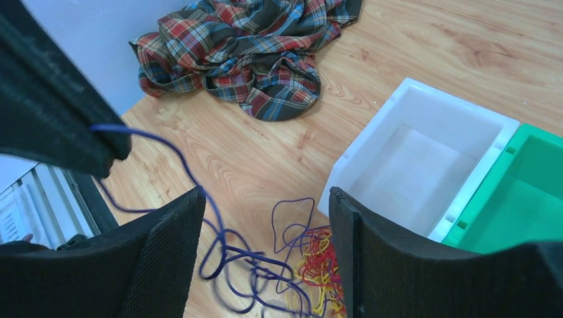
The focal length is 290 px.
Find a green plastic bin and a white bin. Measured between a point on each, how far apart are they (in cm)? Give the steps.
Green plastic bin: at (510, 215), depth ≈ 30.7 cm
White bin: at (413, 165), depth ≈ 35.9 cm
Gap in the image plane ≈ 9.7 cm
Depth gap = 35.9 − 30.7 = 5.2 cm
Total distance = √(gap in the image plane² + depth gap²) = √(9.7² + 5.2²) = 11.0 cm
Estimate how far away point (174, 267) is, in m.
0.10
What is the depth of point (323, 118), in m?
0.43
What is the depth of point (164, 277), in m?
0.10
